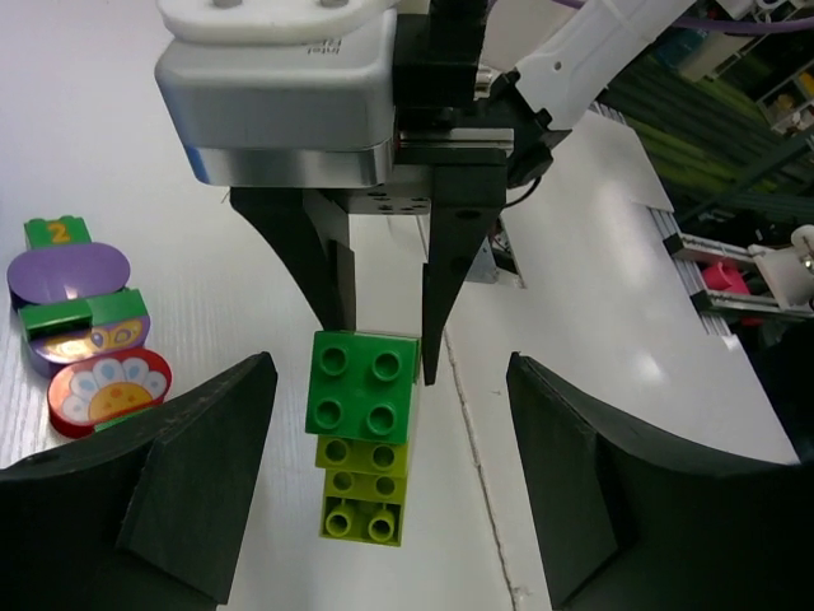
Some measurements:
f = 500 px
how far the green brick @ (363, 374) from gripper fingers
0.9 centimetres.
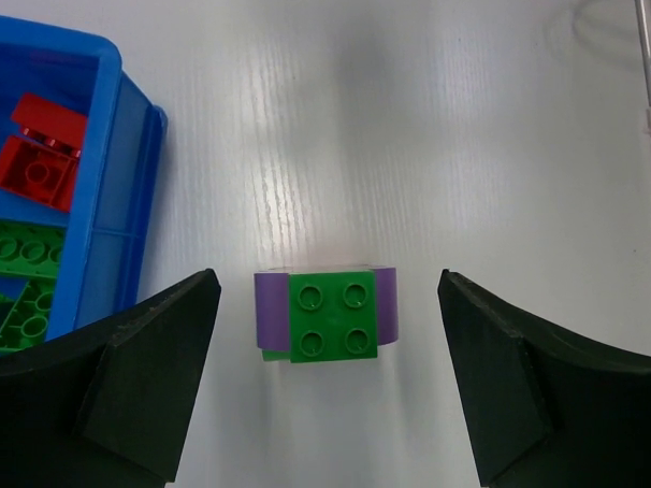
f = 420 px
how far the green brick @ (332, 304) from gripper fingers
0.8 centimetres.
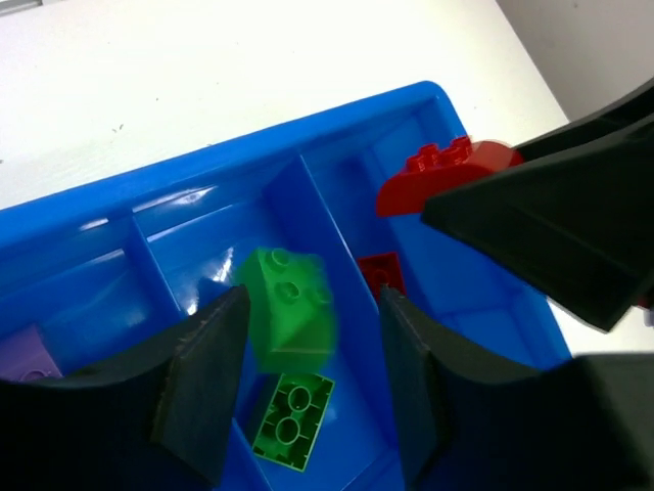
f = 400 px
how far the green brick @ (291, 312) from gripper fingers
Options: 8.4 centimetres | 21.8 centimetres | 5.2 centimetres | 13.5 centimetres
5.2 centimetres
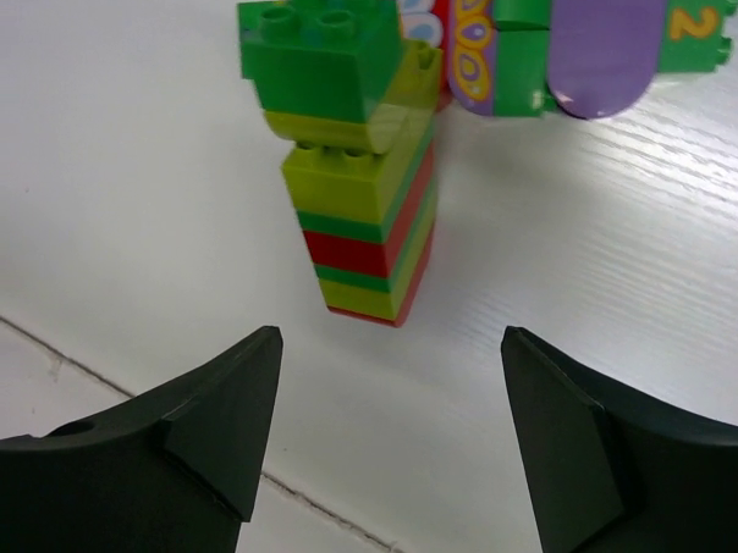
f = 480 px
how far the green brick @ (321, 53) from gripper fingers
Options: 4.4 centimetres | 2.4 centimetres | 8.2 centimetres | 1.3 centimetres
8.2 centimetres
